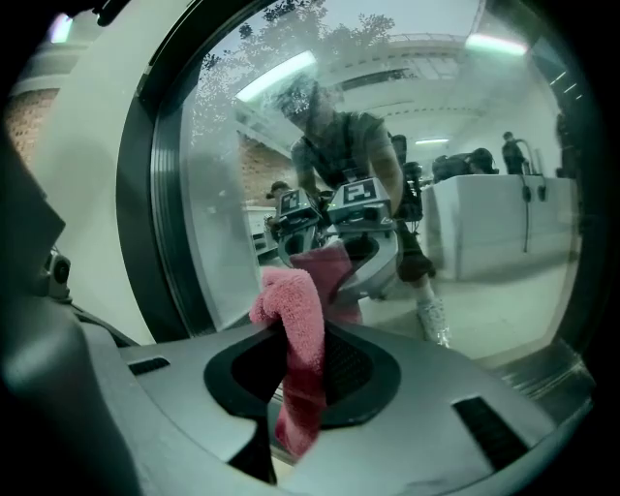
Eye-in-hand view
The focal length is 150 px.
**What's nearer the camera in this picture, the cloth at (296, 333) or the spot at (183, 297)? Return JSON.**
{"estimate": "cloth at (296, 333)"}

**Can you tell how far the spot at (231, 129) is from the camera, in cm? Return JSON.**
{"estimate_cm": 51.1}

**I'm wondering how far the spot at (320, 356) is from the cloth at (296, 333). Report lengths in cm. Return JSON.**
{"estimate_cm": 2.5}

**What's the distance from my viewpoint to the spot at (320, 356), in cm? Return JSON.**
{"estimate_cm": 7.9}

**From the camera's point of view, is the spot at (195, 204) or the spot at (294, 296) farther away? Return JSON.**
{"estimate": "spot at (195, 204)"}

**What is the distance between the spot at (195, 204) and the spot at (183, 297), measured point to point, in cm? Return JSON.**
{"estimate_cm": 27.5}

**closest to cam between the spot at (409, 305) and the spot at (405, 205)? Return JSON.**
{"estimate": "spot at (409, 305)"}

